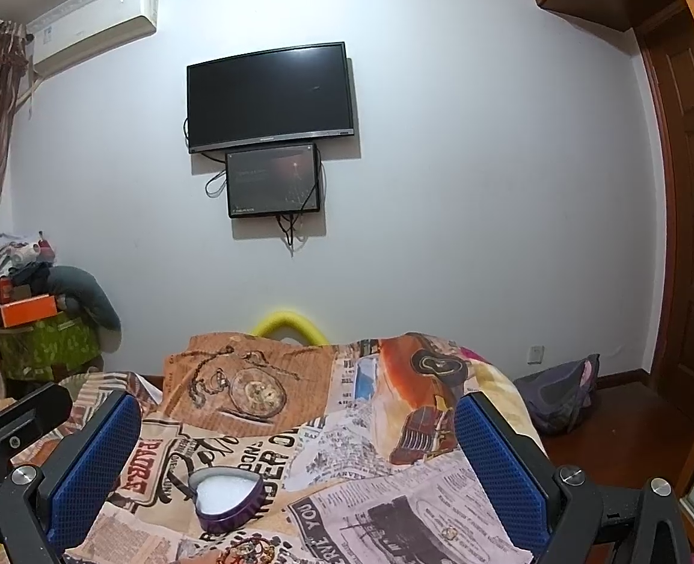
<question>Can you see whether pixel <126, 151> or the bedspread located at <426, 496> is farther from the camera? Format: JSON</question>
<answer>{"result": "pixel <126, 151>"}</answer>
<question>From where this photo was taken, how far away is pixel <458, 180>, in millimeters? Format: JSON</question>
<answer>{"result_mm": 1548}</answer>
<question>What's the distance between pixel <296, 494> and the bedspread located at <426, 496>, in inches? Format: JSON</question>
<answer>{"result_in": 6.7}</answer>
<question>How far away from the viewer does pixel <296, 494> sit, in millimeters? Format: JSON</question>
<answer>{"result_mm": 424}</answer>
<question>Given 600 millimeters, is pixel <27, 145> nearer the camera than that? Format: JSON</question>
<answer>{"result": false}</answer>
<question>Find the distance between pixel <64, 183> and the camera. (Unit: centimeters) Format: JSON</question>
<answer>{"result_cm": 156.2}</answer>
